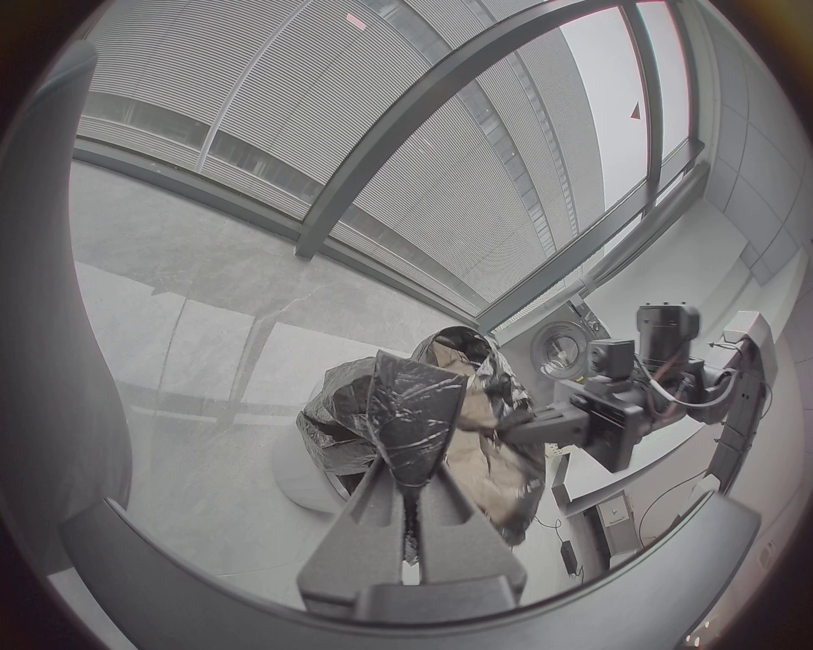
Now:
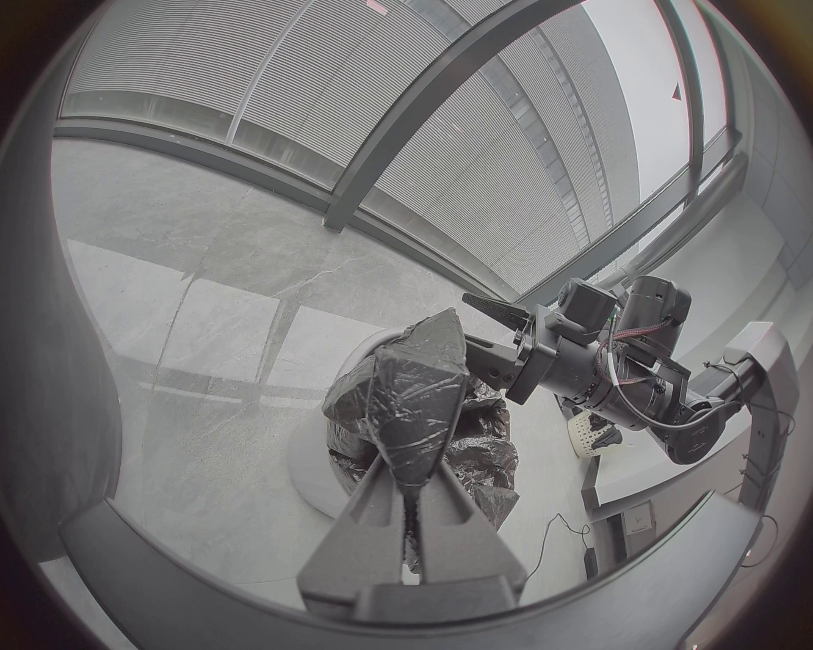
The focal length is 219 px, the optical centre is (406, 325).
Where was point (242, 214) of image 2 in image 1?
[221, 247]
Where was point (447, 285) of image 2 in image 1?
[412, 304]
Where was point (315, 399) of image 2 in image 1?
[293, 415]
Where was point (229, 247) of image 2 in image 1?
[211, 281]
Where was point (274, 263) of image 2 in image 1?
[251, 294]
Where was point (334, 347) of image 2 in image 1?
[307, 368]
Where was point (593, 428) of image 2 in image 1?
hidden
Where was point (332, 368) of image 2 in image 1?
[305, 386]
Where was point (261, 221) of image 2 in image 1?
[238, 253]
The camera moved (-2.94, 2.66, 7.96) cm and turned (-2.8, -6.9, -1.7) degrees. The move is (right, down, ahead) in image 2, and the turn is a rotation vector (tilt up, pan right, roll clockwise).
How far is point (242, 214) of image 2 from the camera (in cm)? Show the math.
In image 1: (221, 247)
Lens distortion: too large to triangulate
Depth by eye ~ 42.8 cm
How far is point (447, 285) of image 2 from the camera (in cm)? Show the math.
In image 1: (412, 304)
Lens distortion: small
Without the rotation = (412, 304) rotated by (2.8, 6.9, 1.7) degrees = (440, 293)
Parallax in y = 293 - 285 = 8 px, too small to triangulate
Depth by eye ~ 100.3 cm
